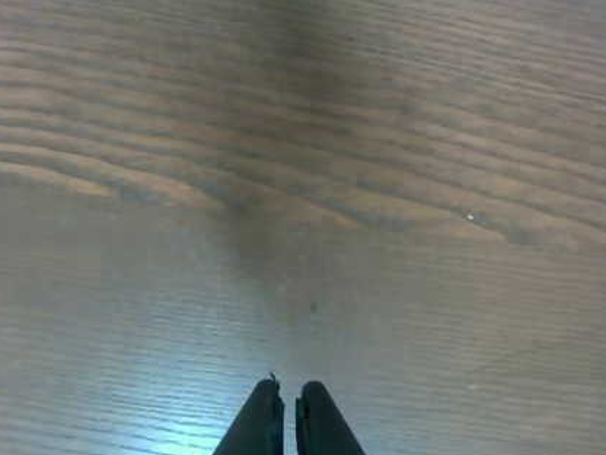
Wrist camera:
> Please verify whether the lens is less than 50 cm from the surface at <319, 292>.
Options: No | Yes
Yes
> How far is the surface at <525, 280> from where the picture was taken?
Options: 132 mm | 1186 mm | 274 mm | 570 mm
274 mm
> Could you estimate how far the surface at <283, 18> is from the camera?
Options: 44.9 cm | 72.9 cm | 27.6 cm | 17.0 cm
27.6 cm
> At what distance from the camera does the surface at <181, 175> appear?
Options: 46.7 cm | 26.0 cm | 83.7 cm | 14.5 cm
26.0 cm
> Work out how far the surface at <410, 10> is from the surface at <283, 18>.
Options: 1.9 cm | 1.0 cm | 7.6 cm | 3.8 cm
7.6 cm
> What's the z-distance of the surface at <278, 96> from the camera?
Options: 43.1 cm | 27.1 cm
27.1 cm
